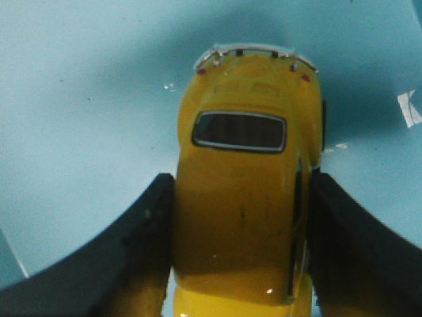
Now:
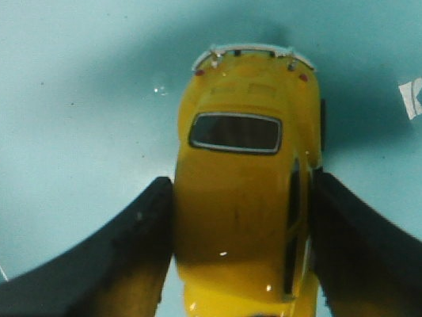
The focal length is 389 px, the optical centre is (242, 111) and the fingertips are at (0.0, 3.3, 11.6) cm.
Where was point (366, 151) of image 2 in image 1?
[363, 151]
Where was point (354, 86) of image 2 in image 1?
[351, 87]
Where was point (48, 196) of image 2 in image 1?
[61, 187]
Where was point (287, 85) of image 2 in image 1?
[289, 85]
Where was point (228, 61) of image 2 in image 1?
[230, 60]
